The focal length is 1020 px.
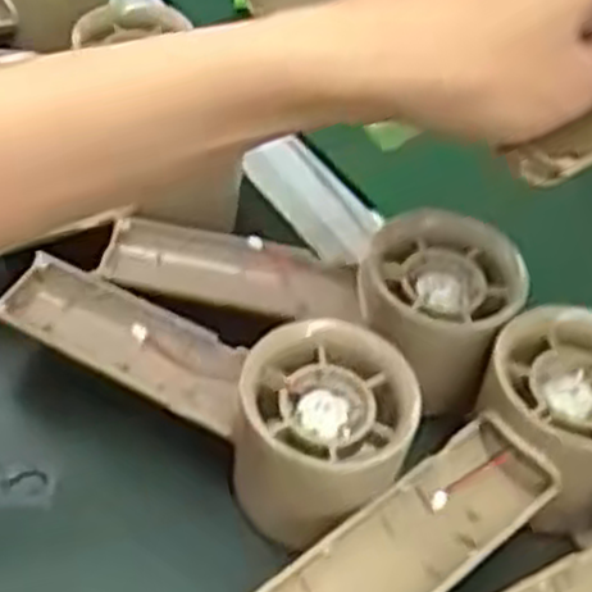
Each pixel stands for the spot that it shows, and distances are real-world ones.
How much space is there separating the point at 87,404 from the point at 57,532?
4.9 centimetres

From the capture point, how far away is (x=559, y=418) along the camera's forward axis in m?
0.346

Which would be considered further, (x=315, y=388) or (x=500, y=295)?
(x=500, y=295)

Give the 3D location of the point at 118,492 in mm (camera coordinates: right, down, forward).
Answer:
(-62, 68, 360)

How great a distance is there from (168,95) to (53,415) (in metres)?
0.155

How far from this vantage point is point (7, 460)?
0.367 m

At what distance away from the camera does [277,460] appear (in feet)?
1.060

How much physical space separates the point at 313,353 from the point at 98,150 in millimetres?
112

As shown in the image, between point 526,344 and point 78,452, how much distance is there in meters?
0.161

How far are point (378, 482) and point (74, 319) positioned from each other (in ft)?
0.428

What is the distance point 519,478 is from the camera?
0.350 m

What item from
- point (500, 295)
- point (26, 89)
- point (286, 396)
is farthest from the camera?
point (500, 295)

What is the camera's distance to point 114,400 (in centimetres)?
37.9

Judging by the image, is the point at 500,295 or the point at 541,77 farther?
the point at 500,295

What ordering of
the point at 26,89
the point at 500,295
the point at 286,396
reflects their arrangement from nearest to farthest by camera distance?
the point at 26,89 < the point at 286,396 < the point at 500,295

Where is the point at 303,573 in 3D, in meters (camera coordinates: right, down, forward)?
(0.001, 0.083, 0.322)

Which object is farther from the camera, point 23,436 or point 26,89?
point 23,436

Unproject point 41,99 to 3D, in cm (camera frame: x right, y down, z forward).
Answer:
(-7.0, -5.4, 27.2)

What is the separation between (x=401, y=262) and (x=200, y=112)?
0.138 m

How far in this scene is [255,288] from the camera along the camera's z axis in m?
0.403

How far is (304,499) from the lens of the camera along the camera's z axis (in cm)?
33.0

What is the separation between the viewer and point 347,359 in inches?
13.87

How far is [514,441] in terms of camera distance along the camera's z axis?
351 mm
